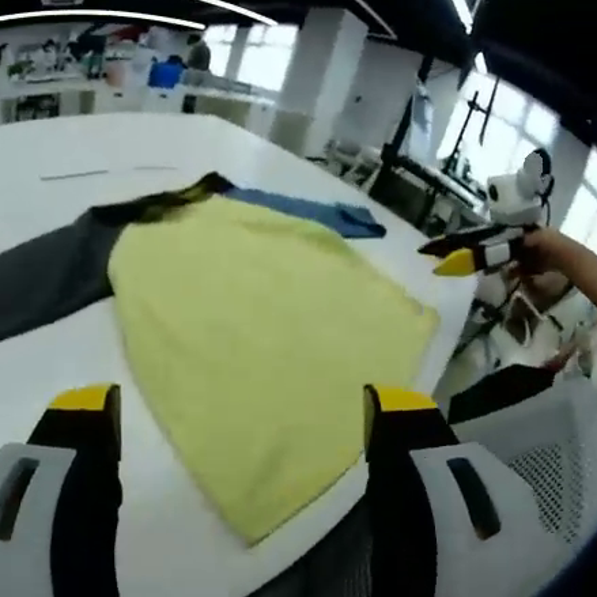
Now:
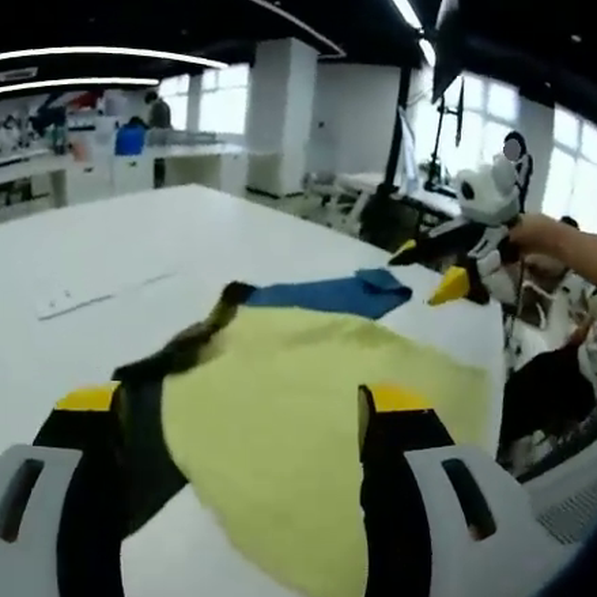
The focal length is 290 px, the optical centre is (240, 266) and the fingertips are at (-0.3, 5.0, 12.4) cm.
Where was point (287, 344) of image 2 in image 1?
[250, 229]
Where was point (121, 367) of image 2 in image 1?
[94, 207]
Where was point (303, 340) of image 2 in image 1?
[266, 230]
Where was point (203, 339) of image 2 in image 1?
[174, 204]
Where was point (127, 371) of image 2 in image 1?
[99, 212]
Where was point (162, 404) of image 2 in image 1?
[119, 240]
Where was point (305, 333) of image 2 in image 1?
[269, 225]
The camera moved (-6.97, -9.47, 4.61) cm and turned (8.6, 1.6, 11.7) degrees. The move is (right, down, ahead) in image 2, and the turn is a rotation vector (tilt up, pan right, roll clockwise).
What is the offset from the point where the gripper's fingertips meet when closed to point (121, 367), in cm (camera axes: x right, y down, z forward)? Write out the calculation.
In image 1: (94, 207)
Lens distortion: too large to triangulate
Depth ≈ 28.1 cm
Right of the camera ≈ -12.9 cm
Down from the camera ≈ 11.0 cm
Offset = (right, down, depth) - fingertips = (-12.9, 11.0, 28.1) - (-0.3, 5.0, 12.4) = (-12.6, 6.0, 15.7) cm
If I closed now, would that point be between the fingertips? no
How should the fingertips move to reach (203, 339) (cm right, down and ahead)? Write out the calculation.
In image 1: (174, 204)
Lens distortion: small
Corrected for the turn = (174, 204) rotated by (-8.6, -1.6, -11.7) degrees = (160, 263)
Disparity in y = 263 - 339 = -76 px
Pixels from centre = 263 - 266 = -3 px
Depth = (focal length × move down - pixels from centre × move ahead) / disparity = (290 × (-9.47) - (-3) × 4.61) / (-76) = (-2746.3 - (-13.83)) / (-76) = -2732.47 / (-76) = 36.0 cm
Right of the camera ≈ -4.8 cm
Down from the camera ≈ 9.4 cm
Offset = (right, down, depth) - fingertips = (-4.8, 9.4, 36.0) - (-0.3, 5.0, 12.4) = (-4.5, 4.4, 23.6) cm
If I closed now, would that point be between the fingertips? no
